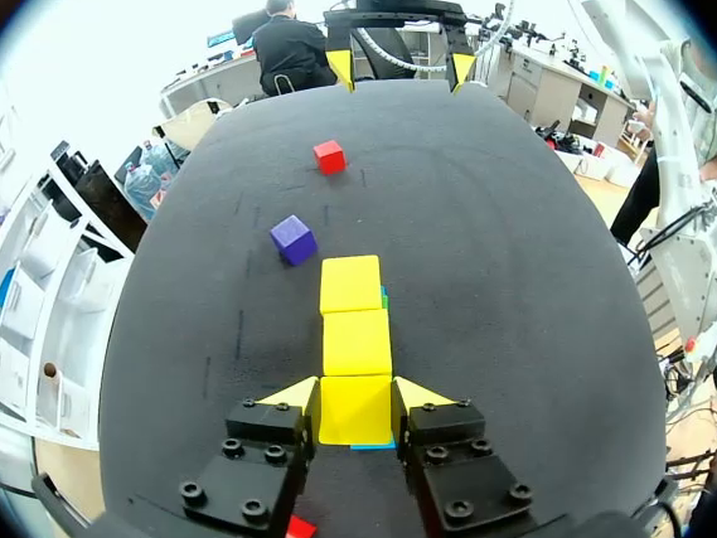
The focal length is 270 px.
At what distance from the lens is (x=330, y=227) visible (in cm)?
27.4

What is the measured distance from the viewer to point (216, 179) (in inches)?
14.16

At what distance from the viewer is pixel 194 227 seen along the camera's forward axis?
11.94 inches

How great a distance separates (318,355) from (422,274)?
11.5 centimetres

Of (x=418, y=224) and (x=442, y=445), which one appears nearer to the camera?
(x=442, y=445)

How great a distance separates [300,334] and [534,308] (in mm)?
212

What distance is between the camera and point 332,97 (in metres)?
0.482

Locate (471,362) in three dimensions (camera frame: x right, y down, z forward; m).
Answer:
(0.090, 0.073, 0.187)

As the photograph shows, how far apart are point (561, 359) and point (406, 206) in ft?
0.730

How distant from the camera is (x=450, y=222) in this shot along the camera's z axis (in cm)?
26.4

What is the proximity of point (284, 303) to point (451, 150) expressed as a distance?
0.302 meters

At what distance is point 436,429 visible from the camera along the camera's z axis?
0.216ft

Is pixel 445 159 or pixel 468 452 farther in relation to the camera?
pixel 445 159

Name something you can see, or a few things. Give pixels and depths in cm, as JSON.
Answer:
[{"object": "end yellow cube", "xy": [355, 416], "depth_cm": 9.3}]

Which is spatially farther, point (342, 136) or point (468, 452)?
point (342, 136)

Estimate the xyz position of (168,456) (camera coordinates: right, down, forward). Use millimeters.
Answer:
(-178, 173, 151)

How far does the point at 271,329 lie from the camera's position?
218 millimetres

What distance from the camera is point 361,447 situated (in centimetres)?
14.7
